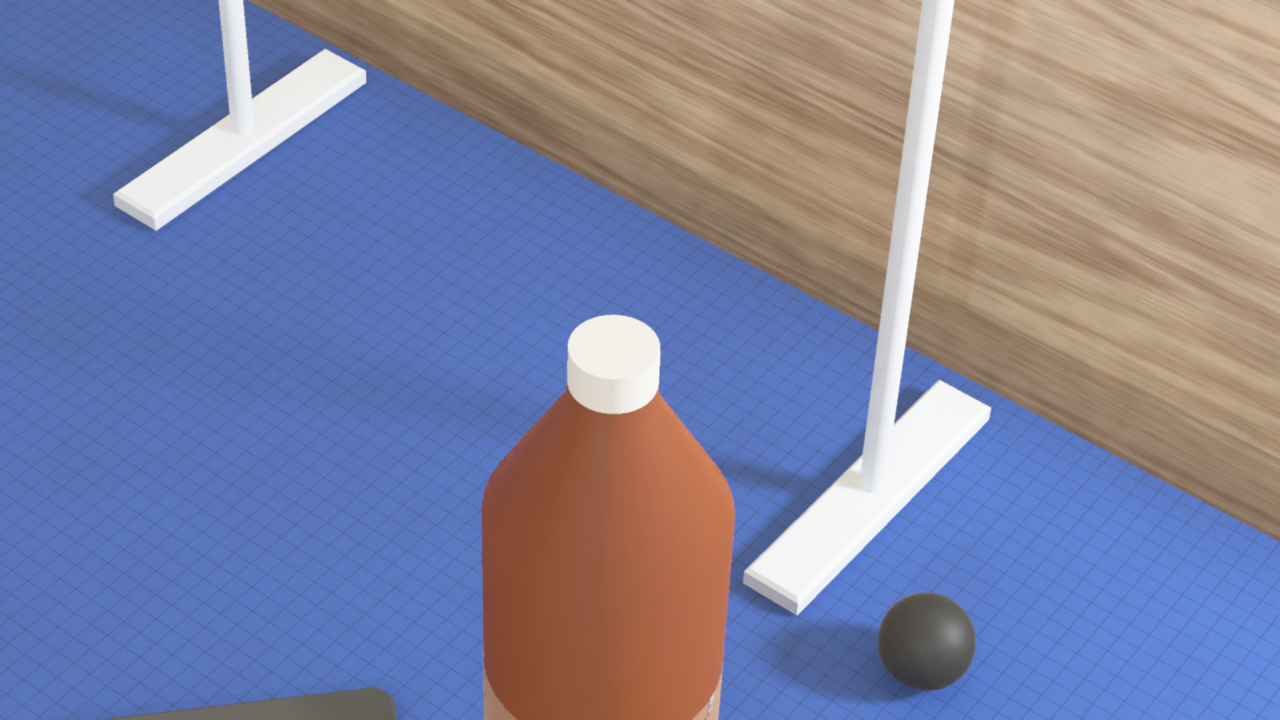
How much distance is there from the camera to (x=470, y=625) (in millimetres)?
1176

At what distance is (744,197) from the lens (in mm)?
1467

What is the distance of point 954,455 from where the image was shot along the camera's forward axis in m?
1.26

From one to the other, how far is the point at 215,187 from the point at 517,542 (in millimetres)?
544

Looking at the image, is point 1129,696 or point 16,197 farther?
point 16,197

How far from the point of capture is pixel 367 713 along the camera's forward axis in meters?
1.13

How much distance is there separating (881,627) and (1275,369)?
0.28 metres

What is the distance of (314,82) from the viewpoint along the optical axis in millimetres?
1429

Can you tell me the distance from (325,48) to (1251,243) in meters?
0.53

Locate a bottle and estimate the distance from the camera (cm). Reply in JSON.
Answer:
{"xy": [606, 550], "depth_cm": 87.6}

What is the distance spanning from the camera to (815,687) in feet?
3.79

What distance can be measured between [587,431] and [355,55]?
0.80 metres

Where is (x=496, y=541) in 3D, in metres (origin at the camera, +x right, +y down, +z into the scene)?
(-0.049, 0.062, 0.897)

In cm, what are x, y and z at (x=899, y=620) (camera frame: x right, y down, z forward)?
(11.2, 11.2, 113.6)

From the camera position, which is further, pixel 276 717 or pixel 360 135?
pixel 360 135

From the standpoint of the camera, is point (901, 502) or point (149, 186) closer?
point (901, 502)

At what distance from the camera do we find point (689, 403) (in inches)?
50.39

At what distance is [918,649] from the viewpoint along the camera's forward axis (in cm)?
112.9
